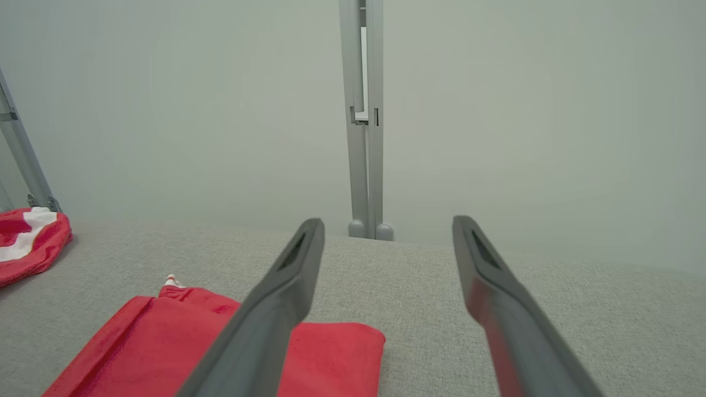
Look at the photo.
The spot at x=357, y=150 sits 71 cm from the camera.
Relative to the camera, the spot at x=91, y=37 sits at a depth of 78 cm.
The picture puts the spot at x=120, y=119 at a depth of 85 cm.
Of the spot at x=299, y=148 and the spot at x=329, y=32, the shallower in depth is the spot at x=329, y=32.
